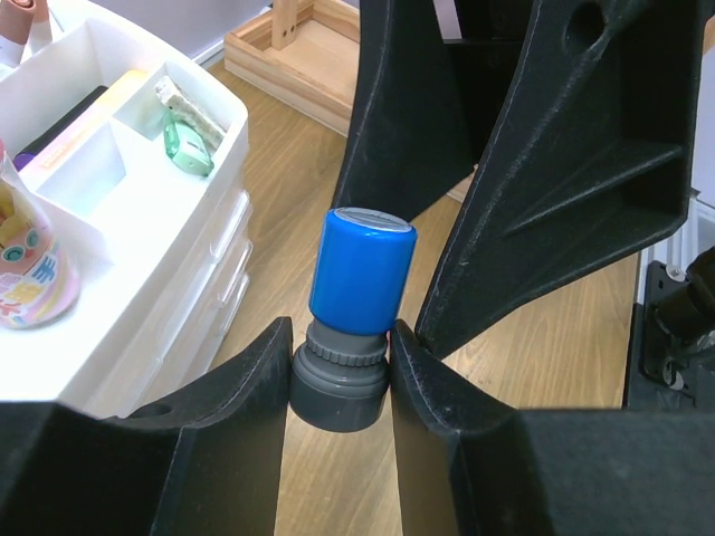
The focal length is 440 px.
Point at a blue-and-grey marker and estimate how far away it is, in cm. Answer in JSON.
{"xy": [339, 382], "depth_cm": 12.4}
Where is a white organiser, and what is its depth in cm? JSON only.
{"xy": [152, 231], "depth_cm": 25.1}
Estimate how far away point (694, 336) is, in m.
0.547
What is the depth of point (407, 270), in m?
0.123
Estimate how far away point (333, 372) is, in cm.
12.4
